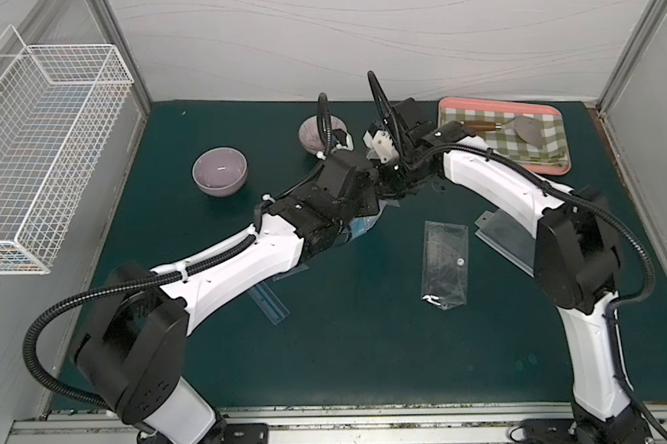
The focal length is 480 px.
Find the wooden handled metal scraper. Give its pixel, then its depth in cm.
(529, 129), 117.5 cm
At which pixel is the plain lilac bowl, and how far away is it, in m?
(220, 171), 1.070 m
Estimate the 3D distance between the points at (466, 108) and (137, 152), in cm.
81.0
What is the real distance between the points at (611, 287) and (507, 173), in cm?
18.3
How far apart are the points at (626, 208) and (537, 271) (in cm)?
60.2
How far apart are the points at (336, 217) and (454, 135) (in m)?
0.214
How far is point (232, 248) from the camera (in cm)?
52.3
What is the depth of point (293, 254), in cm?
59.1
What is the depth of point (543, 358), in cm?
84.5
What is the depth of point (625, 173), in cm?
115.8
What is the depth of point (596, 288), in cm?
57.6
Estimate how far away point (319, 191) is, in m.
0.663
